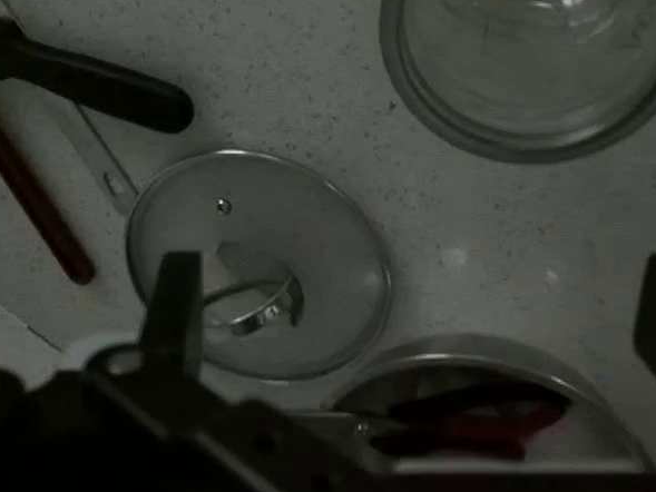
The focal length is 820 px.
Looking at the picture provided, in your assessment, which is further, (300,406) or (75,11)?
(300,406)

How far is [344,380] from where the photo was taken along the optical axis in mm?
541

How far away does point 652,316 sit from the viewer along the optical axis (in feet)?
0.534

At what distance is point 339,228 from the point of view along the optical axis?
1.581 ft

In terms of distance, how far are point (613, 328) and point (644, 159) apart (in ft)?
0.357

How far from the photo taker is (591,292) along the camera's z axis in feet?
1.561

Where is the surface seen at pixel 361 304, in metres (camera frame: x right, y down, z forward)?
(0.020, 0.035, 0.507)

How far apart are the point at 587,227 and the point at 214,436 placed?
0.394m

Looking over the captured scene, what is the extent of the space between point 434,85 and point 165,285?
0.481 feet

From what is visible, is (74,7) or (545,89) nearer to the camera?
(545,89)

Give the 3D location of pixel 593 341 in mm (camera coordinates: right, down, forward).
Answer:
(153, 55, 495)

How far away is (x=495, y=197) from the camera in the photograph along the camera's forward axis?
456 millimetres

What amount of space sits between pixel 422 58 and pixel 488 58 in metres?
0.145

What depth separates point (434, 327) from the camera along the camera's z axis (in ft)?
1.687

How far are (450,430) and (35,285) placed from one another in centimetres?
30.2

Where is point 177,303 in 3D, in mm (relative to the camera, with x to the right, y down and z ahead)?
(-25, 9, 134)

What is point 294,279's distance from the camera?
504 millimetres

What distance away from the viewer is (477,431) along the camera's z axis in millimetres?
508

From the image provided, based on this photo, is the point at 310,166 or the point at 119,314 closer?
the point at 310,166

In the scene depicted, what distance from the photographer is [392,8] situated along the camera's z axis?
244 millimetres

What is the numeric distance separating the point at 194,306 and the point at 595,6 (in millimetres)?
316

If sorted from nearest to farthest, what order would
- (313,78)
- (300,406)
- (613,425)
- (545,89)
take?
(545,89) → (313,78) → (613,425) → (300,406)

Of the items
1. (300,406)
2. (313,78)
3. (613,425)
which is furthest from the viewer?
(300,406)
